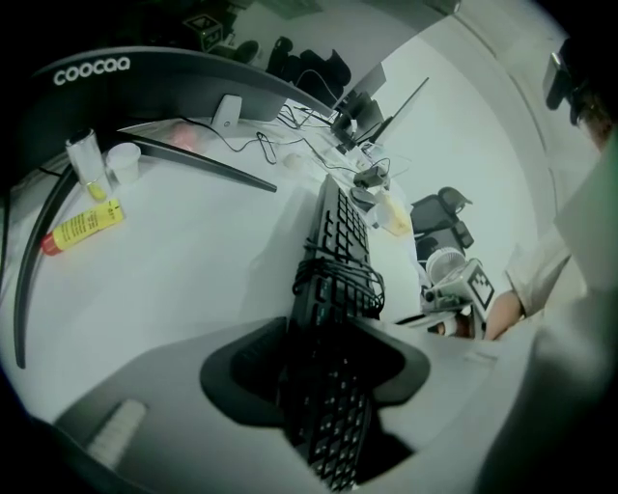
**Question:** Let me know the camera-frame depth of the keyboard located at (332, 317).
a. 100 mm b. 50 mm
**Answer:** a

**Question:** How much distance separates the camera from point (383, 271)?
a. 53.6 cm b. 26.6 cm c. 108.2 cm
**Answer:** b

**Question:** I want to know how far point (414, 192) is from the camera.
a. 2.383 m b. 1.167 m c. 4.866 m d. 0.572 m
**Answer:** b

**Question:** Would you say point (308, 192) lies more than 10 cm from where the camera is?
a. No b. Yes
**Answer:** b

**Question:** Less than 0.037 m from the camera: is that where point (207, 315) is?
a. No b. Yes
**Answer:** a

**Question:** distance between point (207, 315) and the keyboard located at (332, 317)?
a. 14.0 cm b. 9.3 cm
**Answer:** b

